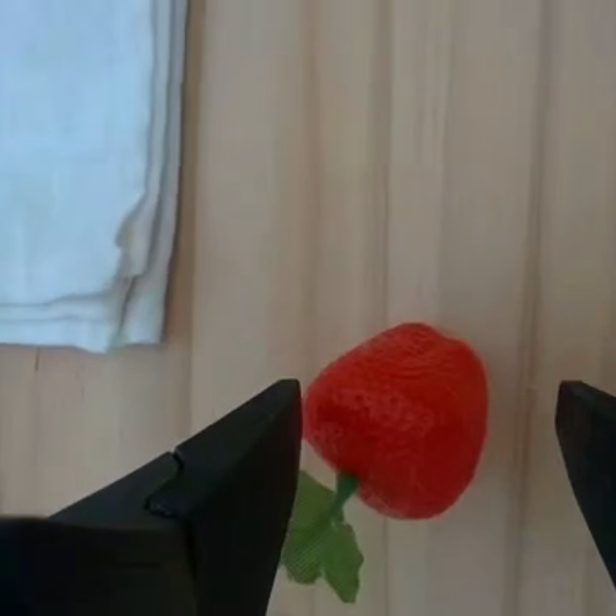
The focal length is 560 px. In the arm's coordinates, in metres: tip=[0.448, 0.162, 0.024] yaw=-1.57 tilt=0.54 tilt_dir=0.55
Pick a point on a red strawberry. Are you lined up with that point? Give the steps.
Red strawberry: pixel (402, 411)
Spot straight below the gripper: (436, 408)
Error right in the picture ~ -0.006 m
Error up in the picture ~ 0.000 m
Picture right, in the arm's axes = (cos(yaw), sin(yaw)) = (cos(-1.57), sin(-1.57)) = (0.001, -1.000)
Picture up, in the arm's axes = (-sin(yaw), cos(yaw)) = (1.000, 0.001)
Move = error right * picture right + error up * picture up = -0.006 * (0.001, -1.000) + 0.000 * (1.000, 0.001) = (0.000, 0.006) m
Goal = tip + move = (0.448, 0.162) + (0.000, 0.006) = (0.448, 0.168) m
Length of the move = sqrt(0.000**2 + 0.006**2) = 0.006 m
Lined up (within 0.02 m)? 0.006 < 0.02, so yes
